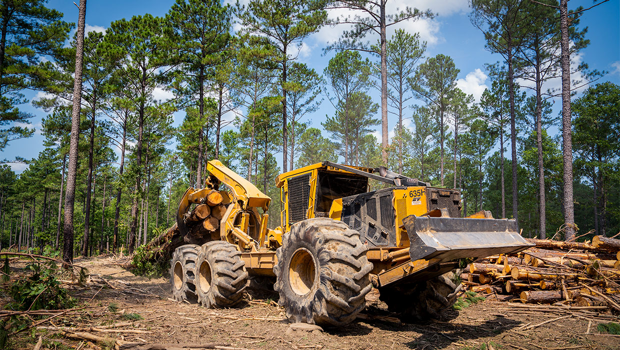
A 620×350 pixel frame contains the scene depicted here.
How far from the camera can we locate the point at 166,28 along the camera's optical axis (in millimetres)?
20875

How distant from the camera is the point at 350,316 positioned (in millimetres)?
5316

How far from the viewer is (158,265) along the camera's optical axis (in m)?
13.1

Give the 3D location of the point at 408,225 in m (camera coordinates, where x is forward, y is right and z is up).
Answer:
(4.98, 1.31, -0.67)

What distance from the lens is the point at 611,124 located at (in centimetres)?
3253

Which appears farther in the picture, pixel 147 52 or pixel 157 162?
pixel 157 162

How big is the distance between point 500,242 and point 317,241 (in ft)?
8.88

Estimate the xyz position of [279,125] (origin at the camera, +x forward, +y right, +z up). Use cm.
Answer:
(3378, -273, 445)

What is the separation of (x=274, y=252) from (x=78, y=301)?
3.85 metres

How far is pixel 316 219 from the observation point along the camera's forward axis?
6195 millimetres

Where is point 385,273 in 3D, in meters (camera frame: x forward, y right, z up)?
(5.80, 1.18, -1.53)

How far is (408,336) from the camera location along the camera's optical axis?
223 inches

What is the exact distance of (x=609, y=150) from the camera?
32.9 metres

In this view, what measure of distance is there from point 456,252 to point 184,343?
371 centimetres

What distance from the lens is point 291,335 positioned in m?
5.29

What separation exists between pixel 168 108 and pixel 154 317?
17.9 m

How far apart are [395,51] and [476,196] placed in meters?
30.6

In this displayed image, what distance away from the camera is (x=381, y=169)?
21.8 feet

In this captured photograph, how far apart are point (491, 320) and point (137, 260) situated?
11636 mm

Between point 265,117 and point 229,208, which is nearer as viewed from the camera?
point 229,208

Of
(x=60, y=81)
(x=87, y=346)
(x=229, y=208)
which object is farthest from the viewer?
(x=60, y=81)

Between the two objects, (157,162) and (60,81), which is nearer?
(60,81)

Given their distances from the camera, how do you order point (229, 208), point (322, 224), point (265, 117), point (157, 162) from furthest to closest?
point (157, 162) > point (265, 117) > point (229, 208) > point (322, 224)
